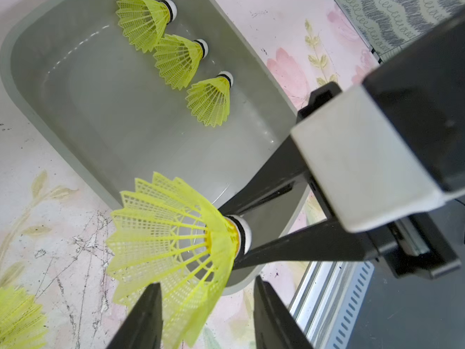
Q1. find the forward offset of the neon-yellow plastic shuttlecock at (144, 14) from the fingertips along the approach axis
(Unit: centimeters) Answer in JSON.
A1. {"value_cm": 29.3}

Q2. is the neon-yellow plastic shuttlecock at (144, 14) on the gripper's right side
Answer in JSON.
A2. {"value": false}

